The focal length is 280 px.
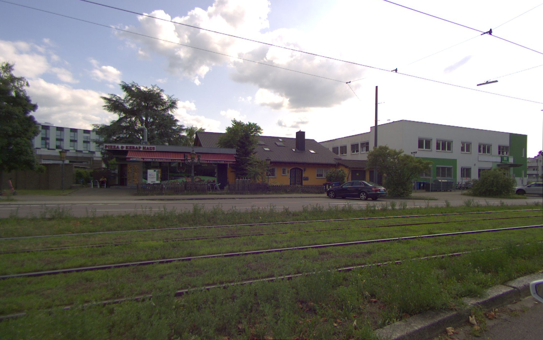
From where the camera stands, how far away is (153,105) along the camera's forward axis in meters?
55.5

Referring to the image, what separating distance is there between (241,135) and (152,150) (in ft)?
28.1

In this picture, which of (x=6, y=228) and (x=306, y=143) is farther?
(x=306, y=143)

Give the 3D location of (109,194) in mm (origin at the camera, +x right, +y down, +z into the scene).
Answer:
(-12189, 1590, 20707)

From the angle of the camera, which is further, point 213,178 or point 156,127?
point 156,127

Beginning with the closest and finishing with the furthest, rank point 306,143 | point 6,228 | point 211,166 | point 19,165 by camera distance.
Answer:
point 6,228 → point 19,165 → point 211,166 → point 306,143

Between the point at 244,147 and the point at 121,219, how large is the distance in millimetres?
20563

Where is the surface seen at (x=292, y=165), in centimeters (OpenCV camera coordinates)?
(242, -77, 3542)

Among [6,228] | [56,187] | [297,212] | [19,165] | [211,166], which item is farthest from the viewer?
[211,166]

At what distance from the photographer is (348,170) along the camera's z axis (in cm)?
3510

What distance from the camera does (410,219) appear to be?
992cm

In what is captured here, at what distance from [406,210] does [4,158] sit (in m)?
27.1

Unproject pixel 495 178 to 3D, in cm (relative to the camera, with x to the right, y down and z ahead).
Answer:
(2288, 67, 2865)

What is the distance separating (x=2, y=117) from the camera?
2074cm

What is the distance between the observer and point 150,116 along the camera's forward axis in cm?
4924

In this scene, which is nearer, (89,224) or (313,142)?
(89,224)

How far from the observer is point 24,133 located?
2093 cm

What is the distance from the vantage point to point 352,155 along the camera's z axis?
157ft

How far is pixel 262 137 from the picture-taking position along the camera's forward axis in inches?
1608

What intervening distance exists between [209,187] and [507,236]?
21303 millimetres

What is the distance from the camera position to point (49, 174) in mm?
25264

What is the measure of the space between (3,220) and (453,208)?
16.6 m

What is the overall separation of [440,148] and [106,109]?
57.6m
